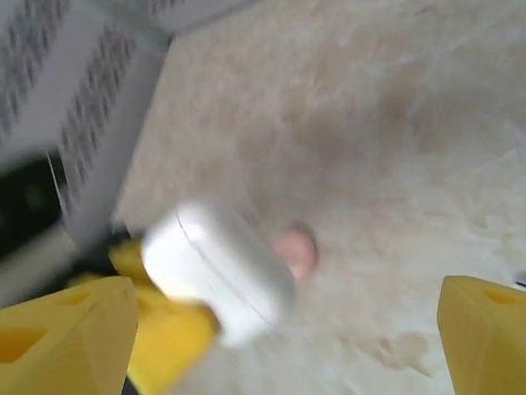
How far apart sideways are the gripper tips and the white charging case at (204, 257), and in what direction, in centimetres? 2.9 to the left
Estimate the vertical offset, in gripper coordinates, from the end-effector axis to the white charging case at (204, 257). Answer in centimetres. 3.4 down
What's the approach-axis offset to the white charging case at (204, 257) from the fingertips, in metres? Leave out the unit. 0.051
